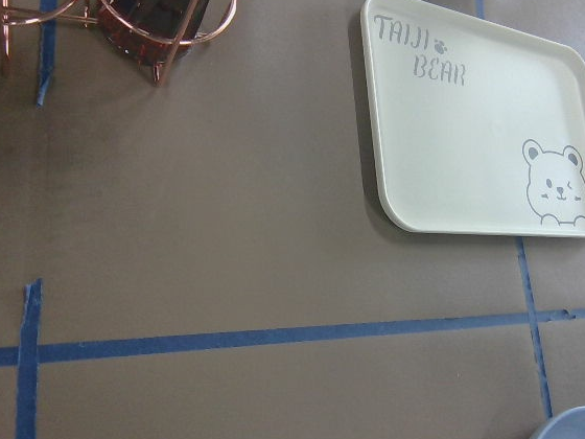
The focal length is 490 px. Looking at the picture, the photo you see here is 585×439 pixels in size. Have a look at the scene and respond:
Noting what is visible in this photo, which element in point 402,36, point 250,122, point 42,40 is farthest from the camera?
point 402,36

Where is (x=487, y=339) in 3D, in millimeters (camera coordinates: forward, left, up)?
(408, -165, -102)

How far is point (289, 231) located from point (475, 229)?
0.180 metres

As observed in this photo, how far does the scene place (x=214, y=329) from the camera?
0.312 m

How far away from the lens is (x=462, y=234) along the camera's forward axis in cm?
42.3

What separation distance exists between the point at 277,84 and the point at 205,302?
176 mm

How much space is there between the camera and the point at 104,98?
12.48 inches

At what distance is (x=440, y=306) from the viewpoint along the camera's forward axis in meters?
0.394

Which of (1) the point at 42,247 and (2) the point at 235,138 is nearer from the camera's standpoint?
(1) the point at 42,247

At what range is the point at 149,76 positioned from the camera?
0.334 meters

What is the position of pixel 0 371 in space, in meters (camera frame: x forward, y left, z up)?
(0.259, 0.154, -0.080)

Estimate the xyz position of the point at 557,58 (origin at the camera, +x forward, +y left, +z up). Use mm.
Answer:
(544, -300, 183)

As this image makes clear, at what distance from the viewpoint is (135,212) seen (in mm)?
308

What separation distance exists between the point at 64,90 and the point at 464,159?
0.331 m

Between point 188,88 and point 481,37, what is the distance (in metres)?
0.320

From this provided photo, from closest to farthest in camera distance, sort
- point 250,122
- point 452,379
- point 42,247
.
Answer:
point 42,247
point 250,122
point 452,379

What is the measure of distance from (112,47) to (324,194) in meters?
0.179

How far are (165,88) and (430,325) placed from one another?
268 millimetres

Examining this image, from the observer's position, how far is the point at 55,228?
287 millimetres

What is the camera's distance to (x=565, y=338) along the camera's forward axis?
44.9cm

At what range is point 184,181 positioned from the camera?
326 millimetres

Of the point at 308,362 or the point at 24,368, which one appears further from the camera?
the point at 308,362

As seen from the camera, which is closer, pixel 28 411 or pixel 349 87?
pixel 28 411
